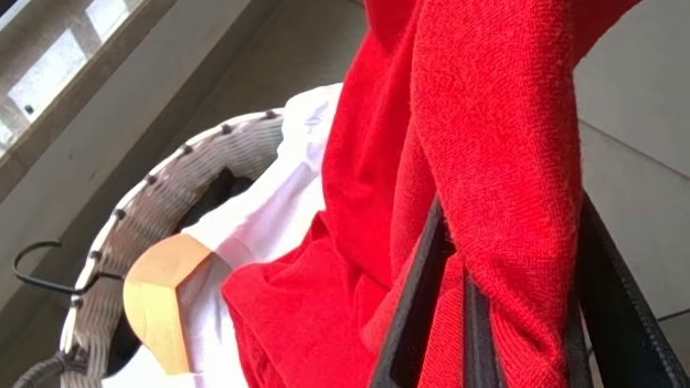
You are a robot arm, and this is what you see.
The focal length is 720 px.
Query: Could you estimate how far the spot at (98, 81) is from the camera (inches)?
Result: 31.3 inches or so.
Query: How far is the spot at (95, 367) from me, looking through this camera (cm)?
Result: 62.2 centimeters or so.
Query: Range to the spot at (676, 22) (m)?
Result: Depth: 1.148 meters.
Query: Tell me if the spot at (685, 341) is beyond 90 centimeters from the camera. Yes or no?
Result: No.
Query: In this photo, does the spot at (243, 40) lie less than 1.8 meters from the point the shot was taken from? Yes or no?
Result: Yes.
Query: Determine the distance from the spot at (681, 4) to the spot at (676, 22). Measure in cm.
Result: Straight line: 4.2 centimeters.
